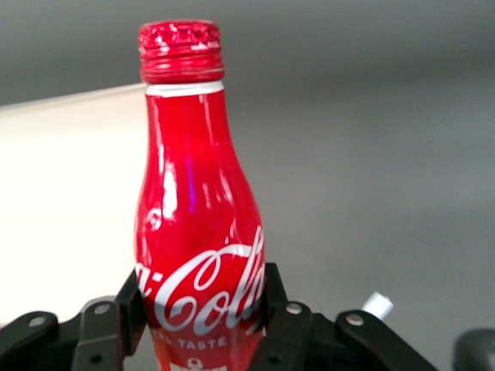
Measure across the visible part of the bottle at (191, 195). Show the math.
True size ≈ 3.9 cm
Edges: (140, 195), (252, 195)
Size in the image = 252 - 140 = 112 px
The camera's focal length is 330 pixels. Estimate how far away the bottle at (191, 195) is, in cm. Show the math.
Distance from the camera = focal length × true size / size in the image = 330 × 3.9 / 112 = 11.5 cm
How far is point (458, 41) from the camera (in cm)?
31.9
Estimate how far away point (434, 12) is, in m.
0.319
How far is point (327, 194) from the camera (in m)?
0.351
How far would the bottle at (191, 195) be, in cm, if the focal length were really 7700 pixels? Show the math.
Distance from the camera = focal length × true size / size in the image = 7700 × 3.9 / 112 = 268.1 cm
